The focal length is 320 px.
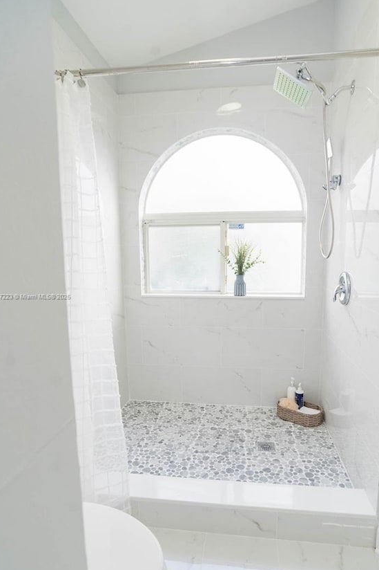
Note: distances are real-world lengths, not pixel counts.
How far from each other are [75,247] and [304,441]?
1.83 metres

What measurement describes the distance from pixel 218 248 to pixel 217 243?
4 cm

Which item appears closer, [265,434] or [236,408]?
[265,434]

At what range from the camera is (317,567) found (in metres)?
1.31

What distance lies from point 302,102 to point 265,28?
38.8 inches

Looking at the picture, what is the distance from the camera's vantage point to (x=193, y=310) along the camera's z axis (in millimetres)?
2612

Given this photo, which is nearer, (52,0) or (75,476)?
(75,476)

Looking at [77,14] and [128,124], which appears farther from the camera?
[128,124]

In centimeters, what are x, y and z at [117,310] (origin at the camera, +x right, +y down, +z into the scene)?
(-57, 21, 257)

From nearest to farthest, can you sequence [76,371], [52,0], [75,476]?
[75,476], [76,371], [52,0]

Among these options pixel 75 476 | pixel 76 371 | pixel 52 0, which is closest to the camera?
pixel 75 476

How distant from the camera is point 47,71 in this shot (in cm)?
36

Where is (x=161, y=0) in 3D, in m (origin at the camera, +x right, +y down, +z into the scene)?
(-0.16, -1.62, 1.92)

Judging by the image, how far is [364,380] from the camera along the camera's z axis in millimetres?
1580

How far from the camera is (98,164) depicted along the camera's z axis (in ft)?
7.41

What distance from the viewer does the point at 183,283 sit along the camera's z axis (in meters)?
2.73

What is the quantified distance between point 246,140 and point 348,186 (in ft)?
3.28

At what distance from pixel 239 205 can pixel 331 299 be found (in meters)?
1.02

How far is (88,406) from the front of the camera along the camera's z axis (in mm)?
1425

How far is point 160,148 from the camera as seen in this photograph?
253 centimetres

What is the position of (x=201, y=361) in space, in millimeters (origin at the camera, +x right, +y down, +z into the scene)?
(105, 628, 2629)

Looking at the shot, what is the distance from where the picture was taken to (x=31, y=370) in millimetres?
315

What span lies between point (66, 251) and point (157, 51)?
1.82m
